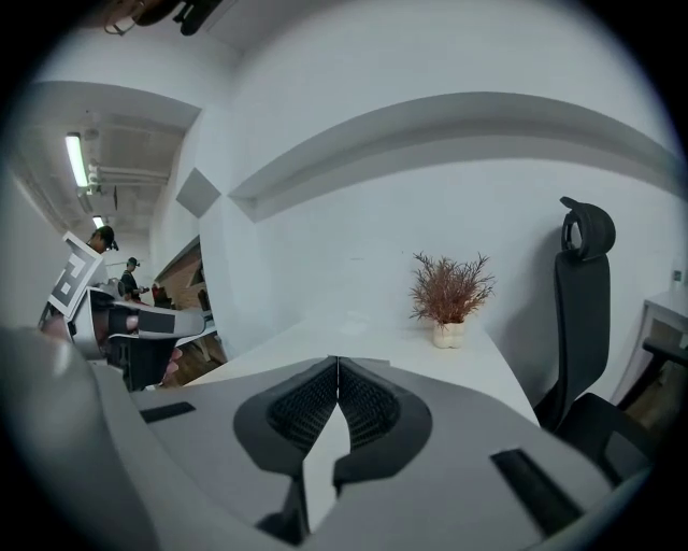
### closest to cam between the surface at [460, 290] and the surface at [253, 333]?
The surface at [460, 290]

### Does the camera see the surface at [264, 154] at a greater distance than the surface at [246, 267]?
No

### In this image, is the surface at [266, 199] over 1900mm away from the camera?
No

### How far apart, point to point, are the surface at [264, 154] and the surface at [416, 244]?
690mm

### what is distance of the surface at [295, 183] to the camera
681mm

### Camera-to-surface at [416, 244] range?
517mm

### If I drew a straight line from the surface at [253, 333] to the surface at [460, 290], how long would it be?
922mm

